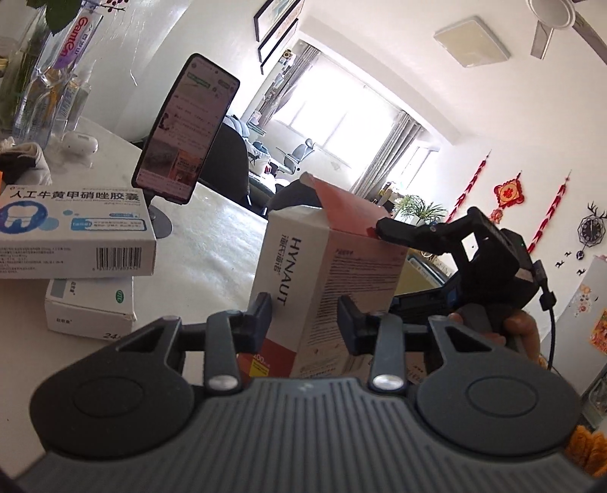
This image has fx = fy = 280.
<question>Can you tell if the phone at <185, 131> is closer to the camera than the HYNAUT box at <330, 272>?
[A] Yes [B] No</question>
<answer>B</answer>
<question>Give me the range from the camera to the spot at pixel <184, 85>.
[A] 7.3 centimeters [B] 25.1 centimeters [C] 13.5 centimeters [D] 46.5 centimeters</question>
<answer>B</answer>
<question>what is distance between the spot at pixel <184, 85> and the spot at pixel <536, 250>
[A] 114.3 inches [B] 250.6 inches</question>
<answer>A</answer>
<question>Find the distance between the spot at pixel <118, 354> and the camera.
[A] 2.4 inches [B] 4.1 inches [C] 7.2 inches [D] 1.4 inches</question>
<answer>A</answer>
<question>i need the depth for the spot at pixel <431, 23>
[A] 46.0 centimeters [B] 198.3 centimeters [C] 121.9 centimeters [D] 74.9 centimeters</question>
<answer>B</answer>
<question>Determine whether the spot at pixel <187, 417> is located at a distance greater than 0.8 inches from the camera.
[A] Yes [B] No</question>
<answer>A</answer>
